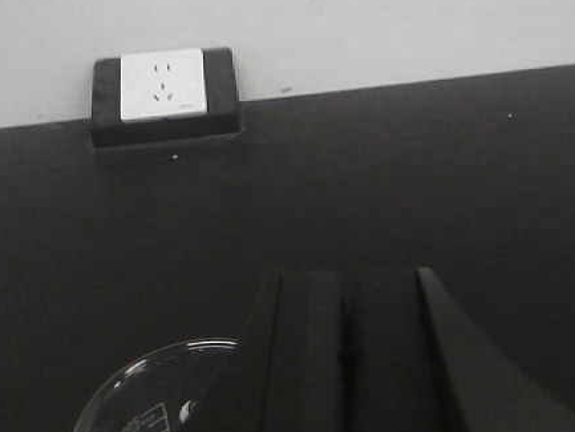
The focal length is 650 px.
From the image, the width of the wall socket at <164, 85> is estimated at 8.4 cm.
